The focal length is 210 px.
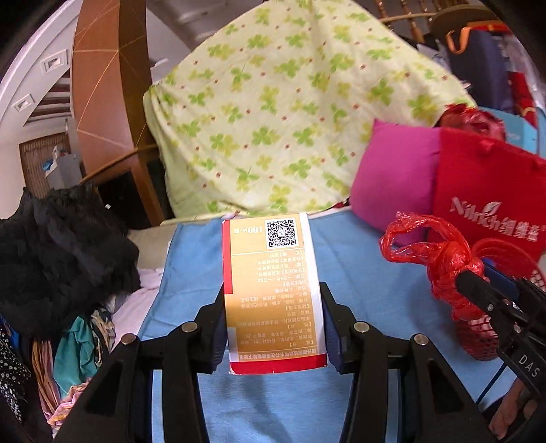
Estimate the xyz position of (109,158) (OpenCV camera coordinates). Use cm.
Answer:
(-79.2, -36.5, 73.9)

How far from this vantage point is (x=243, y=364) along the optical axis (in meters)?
0.08

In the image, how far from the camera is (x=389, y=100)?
1.813ft

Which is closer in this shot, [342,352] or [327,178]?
[342,352]

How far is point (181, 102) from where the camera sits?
32.72 inches

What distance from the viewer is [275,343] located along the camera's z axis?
0.281 feet

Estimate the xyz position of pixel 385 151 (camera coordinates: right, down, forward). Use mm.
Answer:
(351, -258, 548)

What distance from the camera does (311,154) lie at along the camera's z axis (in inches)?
36.91

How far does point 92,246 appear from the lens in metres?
0.42

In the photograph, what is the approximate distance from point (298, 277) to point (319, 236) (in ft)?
1.86

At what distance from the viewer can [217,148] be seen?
91.6 centimetres

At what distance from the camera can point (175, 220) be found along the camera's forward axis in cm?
87.3

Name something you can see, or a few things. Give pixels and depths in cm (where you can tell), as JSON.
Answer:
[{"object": "black furry garment", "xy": [57, 256]}, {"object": "clover-print quilt", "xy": [290, 119], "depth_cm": 89.8}, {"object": "blue blanket", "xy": [358, 258], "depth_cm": 51.3}]

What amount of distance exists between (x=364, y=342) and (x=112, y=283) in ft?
2.25

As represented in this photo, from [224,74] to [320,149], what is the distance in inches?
24.64

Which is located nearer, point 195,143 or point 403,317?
point 403,317

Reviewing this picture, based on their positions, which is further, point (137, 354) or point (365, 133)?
point (365, 133)

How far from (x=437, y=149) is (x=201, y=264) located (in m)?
0.76
